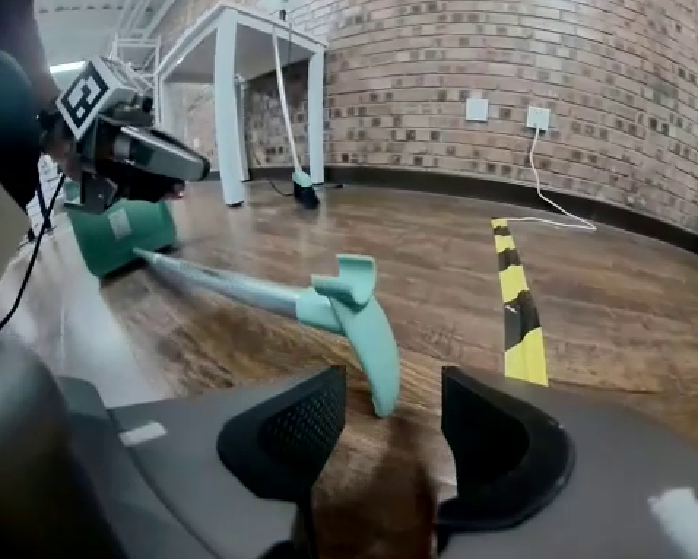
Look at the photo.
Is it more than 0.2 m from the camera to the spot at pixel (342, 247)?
yep

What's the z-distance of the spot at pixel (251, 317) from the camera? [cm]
26.8 cm

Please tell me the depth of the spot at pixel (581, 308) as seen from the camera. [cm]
20.4 cm

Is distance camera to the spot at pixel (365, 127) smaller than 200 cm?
yep

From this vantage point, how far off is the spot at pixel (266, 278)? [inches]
13.6 in

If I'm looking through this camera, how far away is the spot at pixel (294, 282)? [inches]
12.9 in

